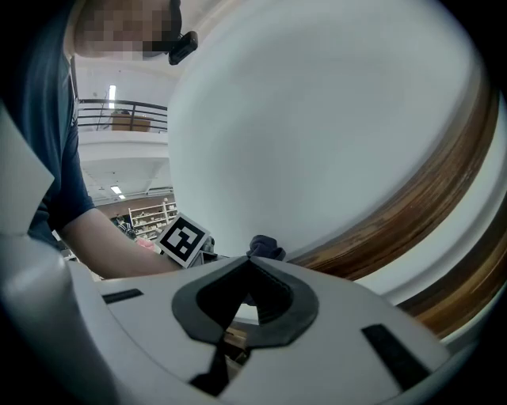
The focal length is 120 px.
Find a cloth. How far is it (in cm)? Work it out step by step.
Position in the image: (266, 247)
Endpoints: (249, 244), (283, 249)
Size in the image = sqrt((283 - 249)**2 + (249 - 244)**2) = 34 px
Real size ~ 7.1 cm
Depth = focal length * real size / size in the image = 120 * 7.1 / 34 = 25.1 cm
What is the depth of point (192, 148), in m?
0.429
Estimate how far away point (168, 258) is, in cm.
15.7
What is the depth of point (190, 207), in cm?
50.9
